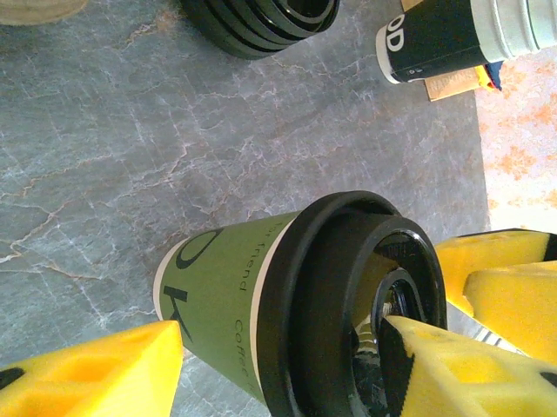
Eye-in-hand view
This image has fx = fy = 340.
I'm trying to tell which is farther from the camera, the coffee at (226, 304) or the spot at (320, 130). The spot at (320, 130)
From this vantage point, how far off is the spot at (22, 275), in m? 0.141 m
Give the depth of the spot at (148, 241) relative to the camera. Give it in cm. 17.8 cm
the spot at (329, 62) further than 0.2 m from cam Yes
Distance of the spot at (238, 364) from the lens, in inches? 4.2 in
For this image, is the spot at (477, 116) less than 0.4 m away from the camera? No
